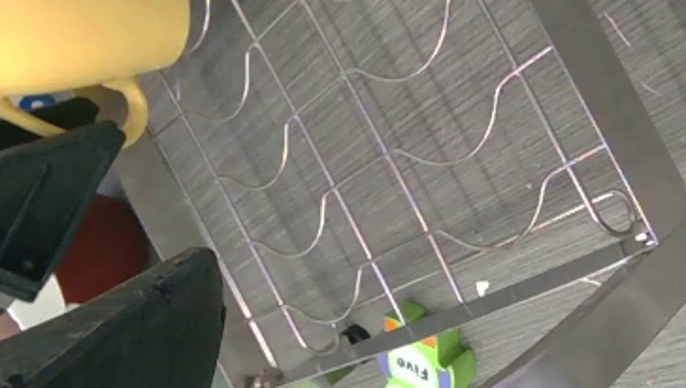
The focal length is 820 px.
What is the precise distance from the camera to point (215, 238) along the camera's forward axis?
56.4 centimetres

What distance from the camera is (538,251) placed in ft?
1.21

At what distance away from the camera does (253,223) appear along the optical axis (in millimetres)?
525

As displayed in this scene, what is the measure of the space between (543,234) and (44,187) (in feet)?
0.74

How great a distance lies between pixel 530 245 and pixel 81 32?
220 mm

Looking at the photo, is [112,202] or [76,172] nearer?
[76,172]

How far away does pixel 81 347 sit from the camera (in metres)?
0.10

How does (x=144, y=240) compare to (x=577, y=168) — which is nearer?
(x=577, y=168)

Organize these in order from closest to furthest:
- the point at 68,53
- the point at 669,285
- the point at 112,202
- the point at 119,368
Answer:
the point at 119,368 < the point at 669,285 < the point at 68,53 < the point at 112,202

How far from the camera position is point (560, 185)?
345mm

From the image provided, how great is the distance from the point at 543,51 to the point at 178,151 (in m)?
0.30

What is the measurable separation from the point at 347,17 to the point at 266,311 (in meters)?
0.23

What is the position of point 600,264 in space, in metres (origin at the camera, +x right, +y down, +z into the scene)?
(0.109, 0.030, 0.333)

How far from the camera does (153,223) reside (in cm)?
61.6

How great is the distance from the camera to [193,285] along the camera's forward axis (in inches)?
5.43

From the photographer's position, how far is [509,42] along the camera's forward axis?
1.107ft

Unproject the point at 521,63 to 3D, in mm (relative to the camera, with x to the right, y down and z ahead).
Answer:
(76, -56, 338)

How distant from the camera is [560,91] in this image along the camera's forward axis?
12.94 inches

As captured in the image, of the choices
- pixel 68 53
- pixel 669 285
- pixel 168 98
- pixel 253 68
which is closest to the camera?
pixel 669 285

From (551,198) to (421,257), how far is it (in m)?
0.10

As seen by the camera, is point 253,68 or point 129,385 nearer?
point 129,385

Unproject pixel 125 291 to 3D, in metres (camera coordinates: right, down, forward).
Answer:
(-0.031, 0.014, 0.125)

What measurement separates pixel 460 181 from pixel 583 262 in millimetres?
74
